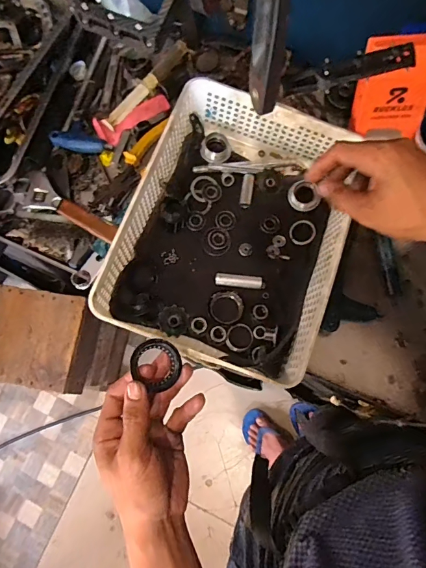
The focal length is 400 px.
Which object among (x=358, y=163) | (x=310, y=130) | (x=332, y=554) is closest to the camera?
(x=332, y=554)

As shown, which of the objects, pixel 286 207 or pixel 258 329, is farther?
pixel 286 207

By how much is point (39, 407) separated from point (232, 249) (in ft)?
3.801

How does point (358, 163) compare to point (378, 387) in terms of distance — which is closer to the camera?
point (358, 163)

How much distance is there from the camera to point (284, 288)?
525 mm

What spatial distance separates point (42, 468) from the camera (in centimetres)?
134.5

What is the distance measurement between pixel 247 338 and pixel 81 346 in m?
0.701

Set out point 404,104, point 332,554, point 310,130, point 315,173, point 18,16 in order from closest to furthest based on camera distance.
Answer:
point 332,554
point 315,173
point 404,104
point 310,130
point 18,16

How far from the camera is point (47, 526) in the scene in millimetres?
1299

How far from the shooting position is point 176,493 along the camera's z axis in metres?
0.371

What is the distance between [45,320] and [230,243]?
684mm

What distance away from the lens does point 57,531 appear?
4.273 ft

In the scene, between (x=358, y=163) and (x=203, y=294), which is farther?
(x=203, y=294)

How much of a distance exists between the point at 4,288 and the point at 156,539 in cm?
92.1

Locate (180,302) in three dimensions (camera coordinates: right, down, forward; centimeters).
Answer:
(-4.2, 2.4, 50.9)

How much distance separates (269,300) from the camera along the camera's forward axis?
51.7cm

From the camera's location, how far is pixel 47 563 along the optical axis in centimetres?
127.5

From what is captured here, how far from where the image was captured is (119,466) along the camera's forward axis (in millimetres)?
342

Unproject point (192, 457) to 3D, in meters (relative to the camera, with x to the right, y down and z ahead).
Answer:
(-0.067, 0.566, 1.309)

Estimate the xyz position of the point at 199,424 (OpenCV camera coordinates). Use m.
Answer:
(-0.047, 0.468, 1.334)

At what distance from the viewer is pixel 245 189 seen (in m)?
0.551

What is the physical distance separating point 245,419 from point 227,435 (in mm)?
81

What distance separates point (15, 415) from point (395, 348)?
1326mm
